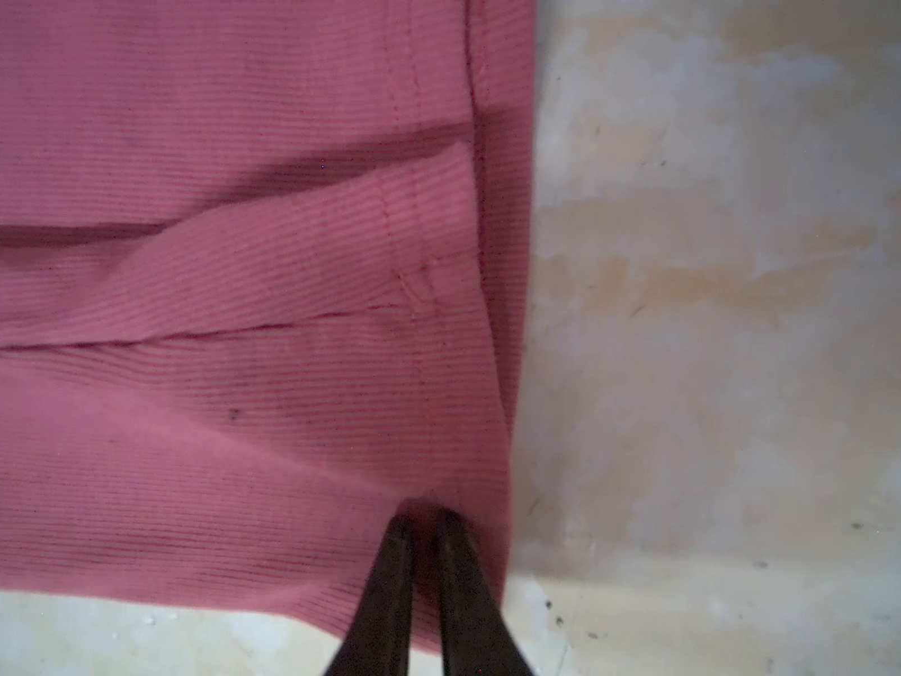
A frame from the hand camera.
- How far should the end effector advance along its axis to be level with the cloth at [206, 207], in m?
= 0.032
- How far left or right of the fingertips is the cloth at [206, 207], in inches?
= 2.1 to the left
